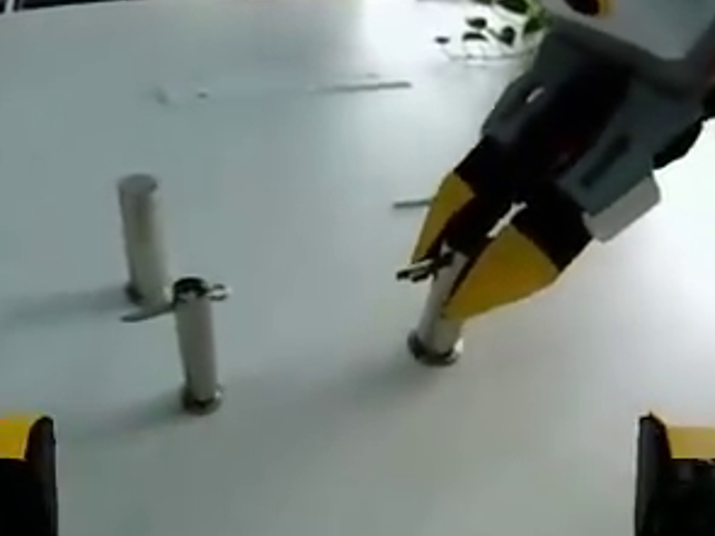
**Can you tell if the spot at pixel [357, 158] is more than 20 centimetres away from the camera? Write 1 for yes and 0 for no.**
1

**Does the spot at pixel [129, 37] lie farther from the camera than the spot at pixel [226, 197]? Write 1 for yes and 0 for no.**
1

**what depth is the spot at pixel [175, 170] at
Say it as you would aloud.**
thirty-five centimetres

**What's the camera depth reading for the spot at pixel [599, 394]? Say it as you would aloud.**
twenty-four centimetres

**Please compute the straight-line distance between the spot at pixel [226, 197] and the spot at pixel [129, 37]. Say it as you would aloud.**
forty-seven centimetres

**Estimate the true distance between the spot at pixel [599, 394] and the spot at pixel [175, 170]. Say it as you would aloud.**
thirty-one centimetres

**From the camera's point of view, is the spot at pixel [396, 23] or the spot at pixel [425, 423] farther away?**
the spot at pixel [396, 23]

